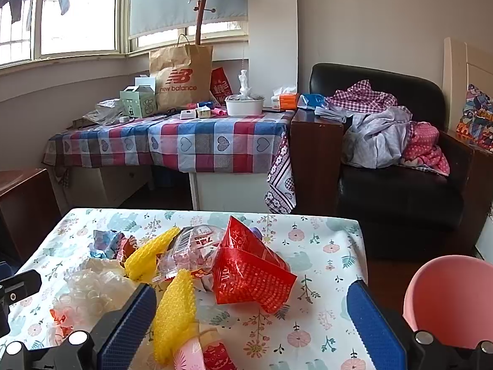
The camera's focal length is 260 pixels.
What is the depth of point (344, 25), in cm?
114.0
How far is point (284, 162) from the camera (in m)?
0.883
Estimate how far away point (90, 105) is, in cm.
134.5
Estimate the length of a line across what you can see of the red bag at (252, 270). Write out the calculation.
Real size ≈ 8.2 cm
Endpoints: (217, 257), (292, 285)
Apparent size = √((292 - 217)² + (285 - 257)²) = 80 px
